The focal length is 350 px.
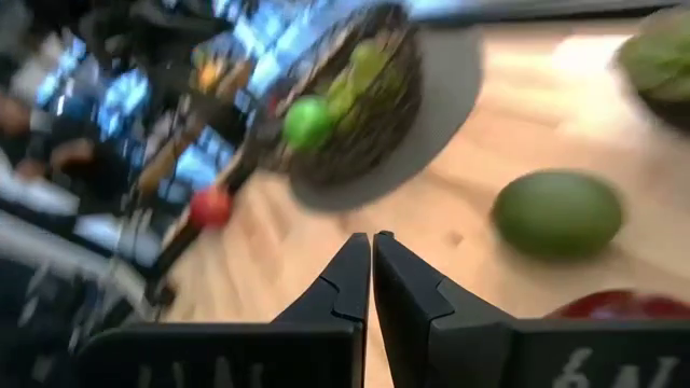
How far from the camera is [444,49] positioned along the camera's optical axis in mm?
539

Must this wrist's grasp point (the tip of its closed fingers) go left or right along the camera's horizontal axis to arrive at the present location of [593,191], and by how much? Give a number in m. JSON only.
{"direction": "right", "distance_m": 0.153}

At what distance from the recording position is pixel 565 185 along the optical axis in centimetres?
23.4

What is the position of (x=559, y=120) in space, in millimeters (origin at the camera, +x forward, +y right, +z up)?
(332, 204, 71)

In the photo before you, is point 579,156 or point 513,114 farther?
point 513,114

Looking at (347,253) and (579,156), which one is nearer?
(347,253)

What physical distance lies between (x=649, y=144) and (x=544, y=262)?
0.120m

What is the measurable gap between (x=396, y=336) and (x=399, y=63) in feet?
1.276

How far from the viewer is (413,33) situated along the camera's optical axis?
0.420m

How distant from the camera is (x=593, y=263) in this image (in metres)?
0.247

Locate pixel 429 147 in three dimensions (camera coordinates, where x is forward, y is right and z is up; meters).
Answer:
(0.433, 0.105, 0.059)

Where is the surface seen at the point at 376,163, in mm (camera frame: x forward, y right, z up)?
(478, 44, 43)

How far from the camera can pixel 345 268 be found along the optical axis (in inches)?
3.09

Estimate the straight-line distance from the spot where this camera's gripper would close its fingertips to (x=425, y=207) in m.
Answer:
0.283

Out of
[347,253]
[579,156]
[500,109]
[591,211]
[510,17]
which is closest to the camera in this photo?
[347,253]

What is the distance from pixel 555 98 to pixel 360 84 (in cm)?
24.7

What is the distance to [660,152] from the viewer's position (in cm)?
25.9

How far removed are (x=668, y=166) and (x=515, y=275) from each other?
0.132 meters

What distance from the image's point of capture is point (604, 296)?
186mm

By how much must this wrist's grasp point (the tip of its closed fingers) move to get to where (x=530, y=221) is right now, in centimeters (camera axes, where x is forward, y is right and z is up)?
(13.2, 11.8, 0.0)

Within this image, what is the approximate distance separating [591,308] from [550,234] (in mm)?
62

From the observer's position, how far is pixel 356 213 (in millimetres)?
452

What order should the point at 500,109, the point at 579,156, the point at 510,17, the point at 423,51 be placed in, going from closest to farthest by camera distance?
the point at 579,156
the point at 500,109
the point at 510,17
the point at 423,51

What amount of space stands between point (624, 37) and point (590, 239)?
0.238m

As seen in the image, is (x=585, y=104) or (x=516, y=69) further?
(x=516, y=69)

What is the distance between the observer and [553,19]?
41.5 cm

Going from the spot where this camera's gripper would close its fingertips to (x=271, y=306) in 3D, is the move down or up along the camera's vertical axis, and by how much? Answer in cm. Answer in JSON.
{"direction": "down", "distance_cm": 12.9}
